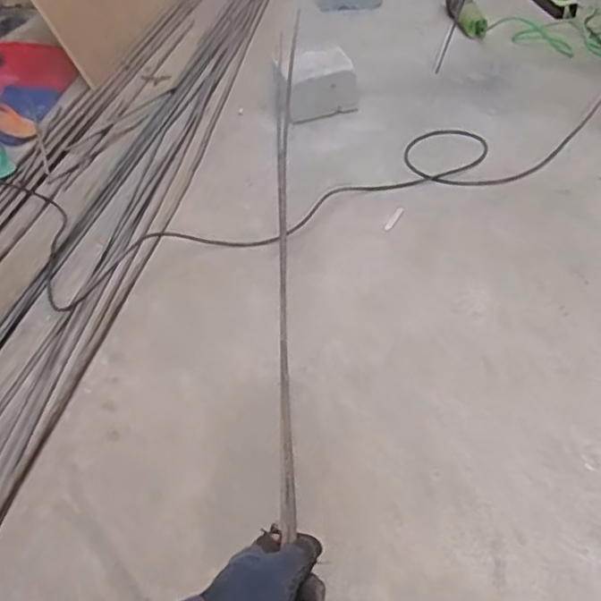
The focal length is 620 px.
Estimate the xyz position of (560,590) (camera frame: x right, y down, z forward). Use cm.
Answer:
(25.0, 28.0, 60.2)

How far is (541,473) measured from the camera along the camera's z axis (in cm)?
70.0

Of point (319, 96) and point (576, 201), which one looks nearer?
point (576, 201)

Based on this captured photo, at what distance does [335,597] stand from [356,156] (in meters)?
0.911

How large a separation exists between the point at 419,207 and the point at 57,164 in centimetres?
86.3

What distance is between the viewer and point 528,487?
2.263ft

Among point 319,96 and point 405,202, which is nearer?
point 405,202

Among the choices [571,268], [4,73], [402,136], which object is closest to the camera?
[571,268]

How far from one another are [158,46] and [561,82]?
4.139 ft

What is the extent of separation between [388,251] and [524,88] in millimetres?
731

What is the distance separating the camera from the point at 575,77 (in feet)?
4.980

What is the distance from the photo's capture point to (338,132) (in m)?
1.401

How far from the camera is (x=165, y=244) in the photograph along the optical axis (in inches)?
45.39

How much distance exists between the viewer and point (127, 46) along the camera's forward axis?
203.7cm

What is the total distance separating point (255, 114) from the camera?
5.105ft

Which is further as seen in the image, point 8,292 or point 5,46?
point 5,46

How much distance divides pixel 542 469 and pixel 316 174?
0.720 meters

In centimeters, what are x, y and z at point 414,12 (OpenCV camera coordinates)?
(38.1, -96.1, 208.8)

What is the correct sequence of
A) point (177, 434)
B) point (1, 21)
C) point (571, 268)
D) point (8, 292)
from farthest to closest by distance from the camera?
1. point (1, 21)
2. point (8, 292)
3. point (571, 268)
4. point (177, 434)

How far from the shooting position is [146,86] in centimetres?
178.7

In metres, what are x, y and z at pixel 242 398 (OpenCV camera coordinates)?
(-0.077, 0.131, 0.836)

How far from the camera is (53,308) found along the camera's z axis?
1.035 meters

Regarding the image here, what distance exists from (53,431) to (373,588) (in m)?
0.471
